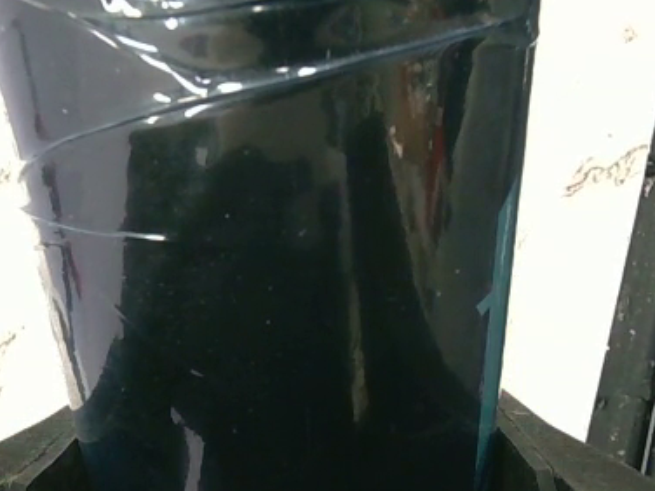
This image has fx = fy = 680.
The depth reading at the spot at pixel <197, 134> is 0.073 metres.
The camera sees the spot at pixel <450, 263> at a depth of 0.084 metres.
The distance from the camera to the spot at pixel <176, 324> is 0.081 metres.
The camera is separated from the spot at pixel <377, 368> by 0.084 metres.
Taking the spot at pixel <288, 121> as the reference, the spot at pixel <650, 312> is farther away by 0.213 metres.
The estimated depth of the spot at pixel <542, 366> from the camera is 0.289 metres.
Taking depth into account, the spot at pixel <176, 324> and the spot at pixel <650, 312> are 0.258 metres apart.
